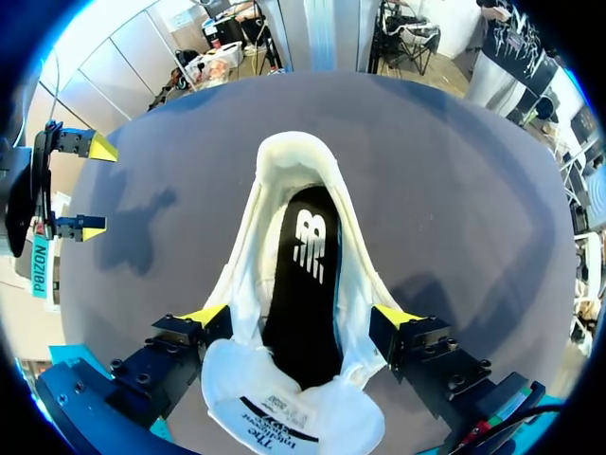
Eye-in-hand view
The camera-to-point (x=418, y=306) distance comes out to 7.0 inches.
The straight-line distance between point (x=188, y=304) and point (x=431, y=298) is 11.2 inches.
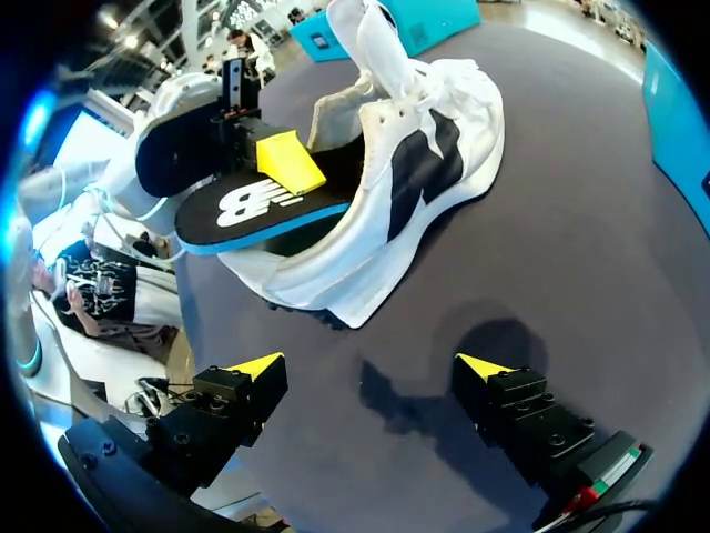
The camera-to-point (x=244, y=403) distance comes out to 2.5 inches.
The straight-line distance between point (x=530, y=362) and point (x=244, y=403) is 6.8 inches.
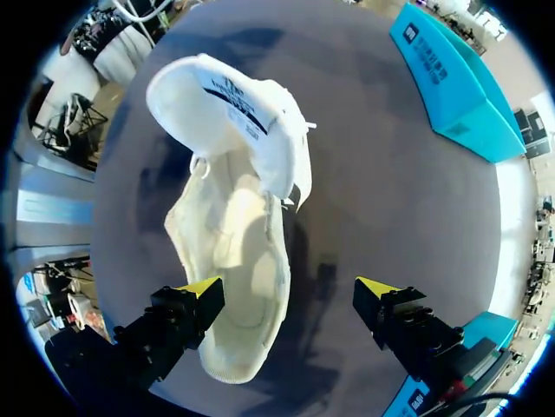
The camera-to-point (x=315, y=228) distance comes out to 8.3 inches.
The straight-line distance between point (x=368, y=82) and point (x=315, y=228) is 10.4 inches.
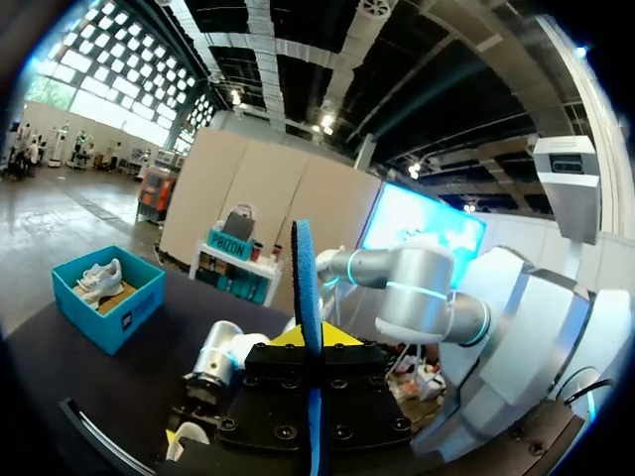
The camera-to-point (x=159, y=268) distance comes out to 33.4 inches.
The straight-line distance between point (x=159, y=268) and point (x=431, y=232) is 77.7 inches.
